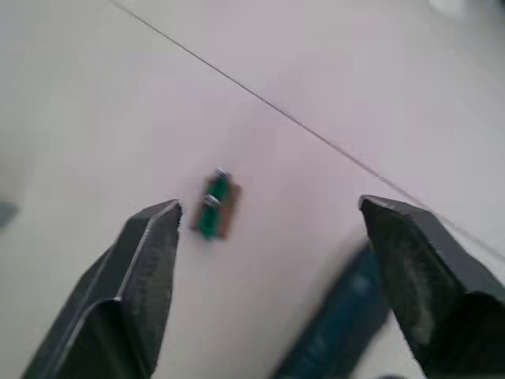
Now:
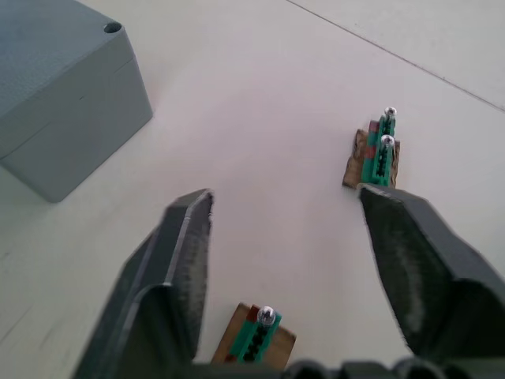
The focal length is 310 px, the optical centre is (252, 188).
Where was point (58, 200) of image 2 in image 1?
out of view
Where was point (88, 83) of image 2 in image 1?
out of view
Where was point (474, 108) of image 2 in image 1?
[307, 118]
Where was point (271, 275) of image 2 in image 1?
hidden
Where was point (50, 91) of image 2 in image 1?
out of view
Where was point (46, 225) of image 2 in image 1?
out of view
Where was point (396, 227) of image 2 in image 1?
on the gripper
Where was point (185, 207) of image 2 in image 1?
on the gripper
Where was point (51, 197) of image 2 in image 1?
out of view
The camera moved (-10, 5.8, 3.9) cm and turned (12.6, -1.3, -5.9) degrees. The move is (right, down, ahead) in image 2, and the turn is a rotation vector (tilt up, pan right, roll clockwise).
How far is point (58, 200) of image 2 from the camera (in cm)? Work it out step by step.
Same point in image 1: out of view, so can't triangulate
Depth: about 15.9 cm
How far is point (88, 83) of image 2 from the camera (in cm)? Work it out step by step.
Same point in image 1: out of view, so can't triangulate
Depth: about 13.9 cm
